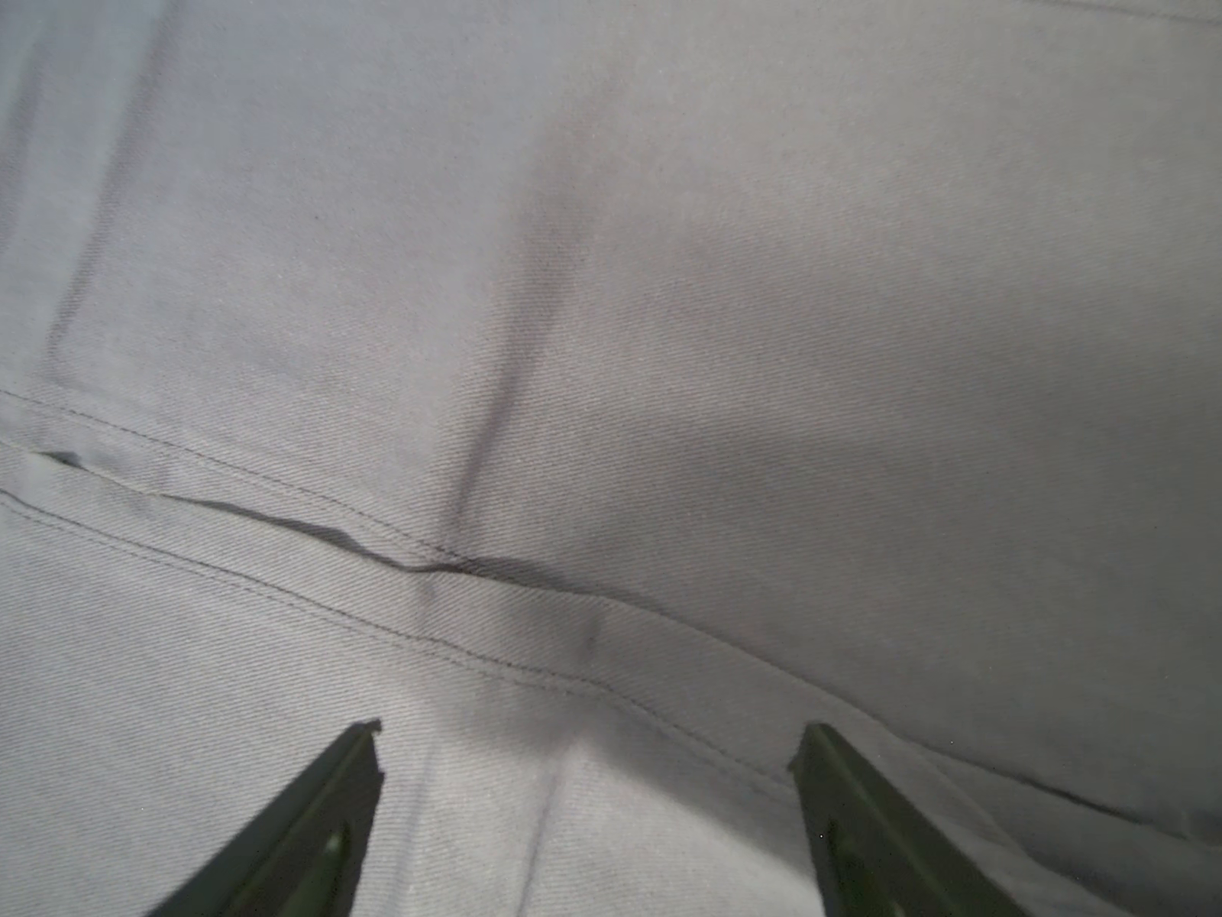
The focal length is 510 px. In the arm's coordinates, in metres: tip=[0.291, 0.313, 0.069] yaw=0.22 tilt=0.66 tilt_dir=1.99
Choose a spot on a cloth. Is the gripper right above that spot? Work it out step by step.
Cloth: at (602, 387)
Where the gripper would land: (620, 684)
Gap right in the picture: about -0.004 m
Gap up in the picture: about 0.082 m
Picture right, in the arm's axes = (cos(yaw), sin(yaw)) = (cos(0.22), sin(0.22)) = (0.976, 0.218)
Picture up, in the arm's axes = (-sin(yaw), cos(yaw)) = (-0.218, 0.976)
Move = gap right * picture right + gap up * picture up = -0.004 * (0.976, 0.218) + 0.082 * (-0.218, 0.976) = (-0.022, 0.079) m
New position = tip + move = (0.291, 0.313) + (-0.022, 0.079) = (0.269, 0.392) m
Distance to move = sqrt((-0.022)^2 + 0.079^2) = 0.082 m
Lined up (within 0.02 m)? 0.082 >= 0.02, so no
